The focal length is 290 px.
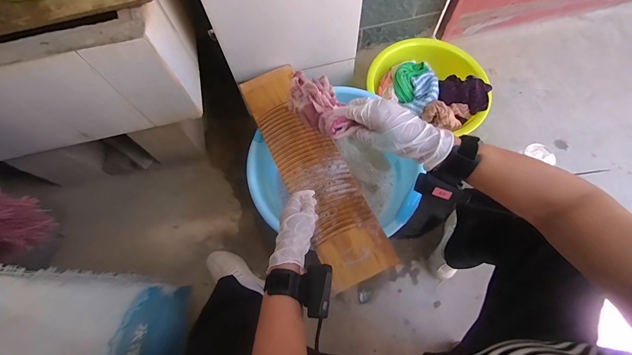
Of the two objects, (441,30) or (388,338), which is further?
(441,30)

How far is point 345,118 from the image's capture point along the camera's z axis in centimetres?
40.4

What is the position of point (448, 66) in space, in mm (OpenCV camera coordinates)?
(412, -344, 901)

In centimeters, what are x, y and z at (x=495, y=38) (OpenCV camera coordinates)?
(64.1, -49.5, 103.7)

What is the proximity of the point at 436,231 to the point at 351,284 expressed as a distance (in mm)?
356

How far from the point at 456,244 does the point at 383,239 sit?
0.221m

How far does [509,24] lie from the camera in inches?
39.99

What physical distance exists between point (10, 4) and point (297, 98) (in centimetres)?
52.3

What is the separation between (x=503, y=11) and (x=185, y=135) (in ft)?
3.614

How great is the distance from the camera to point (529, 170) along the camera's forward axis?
1.124ft

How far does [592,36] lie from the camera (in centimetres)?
105.2

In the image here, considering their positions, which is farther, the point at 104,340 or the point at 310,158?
the point at 310,158

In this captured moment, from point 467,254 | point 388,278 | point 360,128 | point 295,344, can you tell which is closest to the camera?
point 295,344

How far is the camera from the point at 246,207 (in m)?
0.902

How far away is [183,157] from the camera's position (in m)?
0.870

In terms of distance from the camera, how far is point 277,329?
0.358 m

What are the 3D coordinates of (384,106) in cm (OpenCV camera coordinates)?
(8.9, -9.3, 37.9)

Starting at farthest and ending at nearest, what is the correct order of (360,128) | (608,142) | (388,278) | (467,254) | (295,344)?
1. (608,142)
2. (388,278)
3. (467,254)
4. (360,128)
5. (295,344)

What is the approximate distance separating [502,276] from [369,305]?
0.340 m

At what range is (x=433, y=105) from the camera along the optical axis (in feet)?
2.754

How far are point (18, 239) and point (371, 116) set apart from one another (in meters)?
0.627

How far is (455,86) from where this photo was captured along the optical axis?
874 mm

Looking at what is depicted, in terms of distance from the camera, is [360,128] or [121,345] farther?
[121,345]
